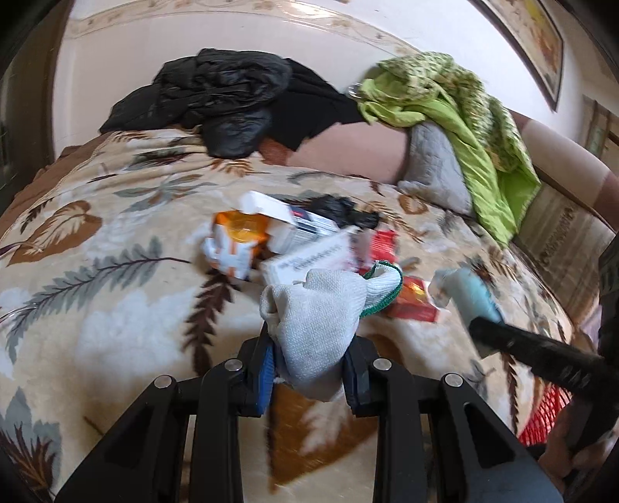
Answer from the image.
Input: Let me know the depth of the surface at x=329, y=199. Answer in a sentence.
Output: It's 30.3 cm away.
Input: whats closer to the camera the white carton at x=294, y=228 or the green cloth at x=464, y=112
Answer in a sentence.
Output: The white carton is nearer the lens.
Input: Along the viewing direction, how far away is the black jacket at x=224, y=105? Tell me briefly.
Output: 44.9 cm, roughly.
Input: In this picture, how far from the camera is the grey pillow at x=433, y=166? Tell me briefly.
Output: 60.7 cm, roughly.
